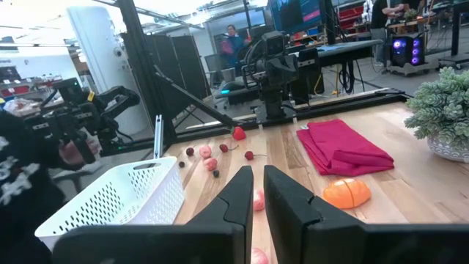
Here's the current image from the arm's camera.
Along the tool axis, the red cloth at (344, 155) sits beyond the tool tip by 29.0cm.
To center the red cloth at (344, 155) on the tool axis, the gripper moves 18.6cm right and 13.1cm down.
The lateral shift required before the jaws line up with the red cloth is 18.6cm right.
